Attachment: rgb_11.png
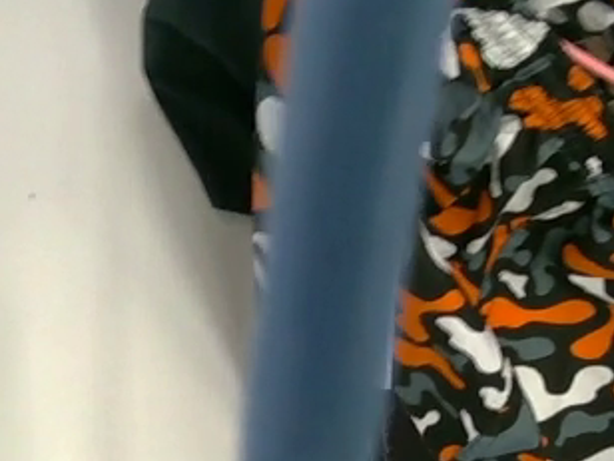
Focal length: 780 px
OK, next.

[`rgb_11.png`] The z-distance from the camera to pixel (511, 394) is 379 mm.
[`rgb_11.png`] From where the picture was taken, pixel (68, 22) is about 575 mm away.
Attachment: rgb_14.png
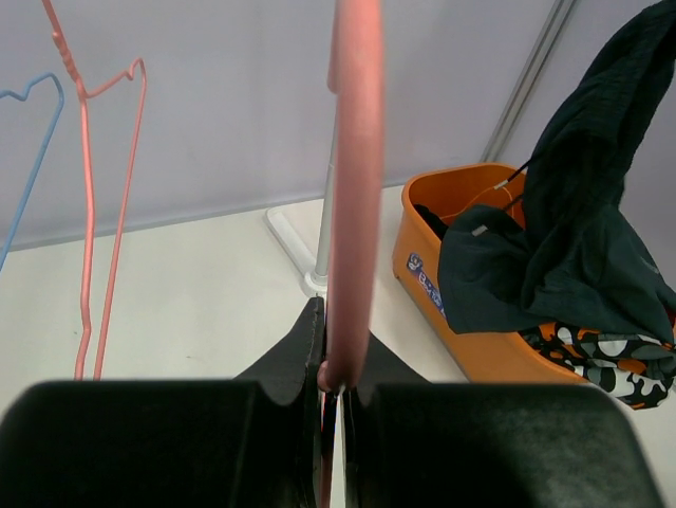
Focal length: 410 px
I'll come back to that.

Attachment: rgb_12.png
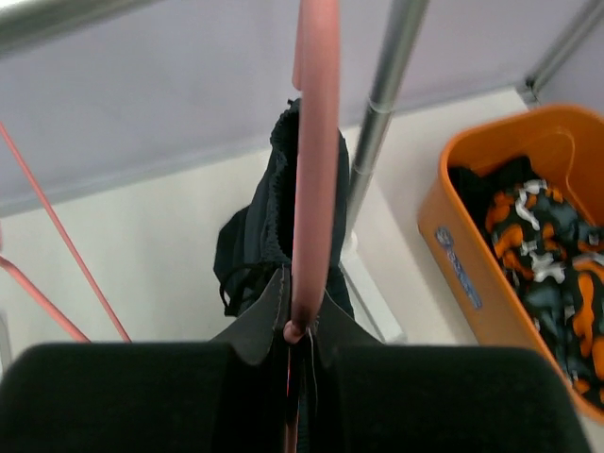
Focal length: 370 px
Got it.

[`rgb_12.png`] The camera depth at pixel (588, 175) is 554 mm.
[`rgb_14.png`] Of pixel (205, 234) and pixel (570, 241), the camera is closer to pixel (570, 241).
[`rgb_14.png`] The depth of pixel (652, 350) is 432 mm.
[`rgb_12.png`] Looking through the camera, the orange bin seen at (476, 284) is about 474 mm away.
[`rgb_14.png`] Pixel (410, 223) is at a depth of 622 mm.
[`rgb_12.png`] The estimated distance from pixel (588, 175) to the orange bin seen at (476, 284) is 273 mm.
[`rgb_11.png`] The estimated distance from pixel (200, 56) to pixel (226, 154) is 68 mm.
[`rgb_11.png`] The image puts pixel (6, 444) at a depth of 467 mm.
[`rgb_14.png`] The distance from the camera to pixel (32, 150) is 580 mm.
